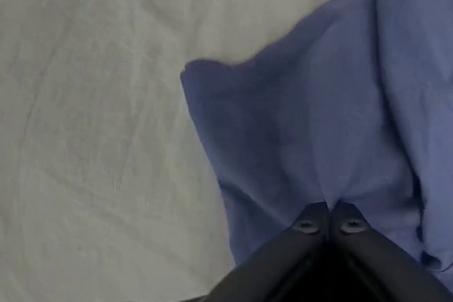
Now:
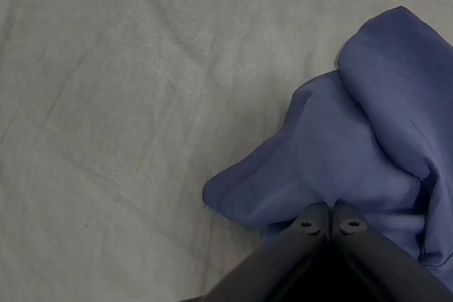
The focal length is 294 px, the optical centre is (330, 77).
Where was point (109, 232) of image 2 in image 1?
[103, 252]
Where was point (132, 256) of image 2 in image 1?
[131, 278]
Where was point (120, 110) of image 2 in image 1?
[95, 106]
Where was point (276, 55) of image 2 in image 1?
[274, 3]
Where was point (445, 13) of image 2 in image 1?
out of view
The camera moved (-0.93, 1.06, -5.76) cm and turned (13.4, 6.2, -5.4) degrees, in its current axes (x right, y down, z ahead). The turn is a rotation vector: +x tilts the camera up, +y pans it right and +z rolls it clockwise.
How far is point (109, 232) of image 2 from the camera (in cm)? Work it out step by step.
Match in image 1: (103, 252)
Lens distortion: too large to triangulate
Depth by eye: about 12.9 cm
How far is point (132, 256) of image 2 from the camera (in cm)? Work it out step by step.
Match in image 1: (131, 278)
Lens distortion: too large to triangulate
Depth by eye: about 12.7 cm
